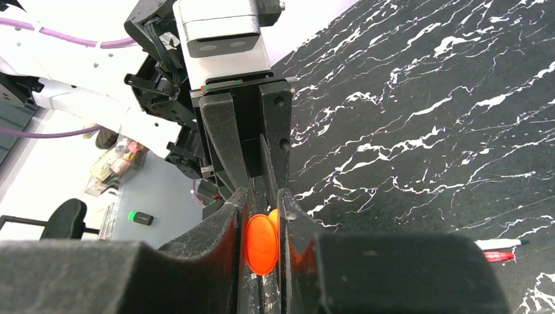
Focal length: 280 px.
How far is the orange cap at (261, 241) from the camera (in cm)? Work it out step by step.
Actual span ≈ 3.1 cm
Edge pixels: (260, 275), (263, 215)
Span in the image = √((263 - 260)² + (275 - 215)²) = 60 px
Distance = focal length × actual span / span in the image = 280 × 3.1 / 60 = 14.5 cm
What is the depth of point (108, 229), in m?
0.814
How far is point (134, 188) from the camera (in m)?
0.838
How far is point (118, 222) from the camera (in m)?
0.798
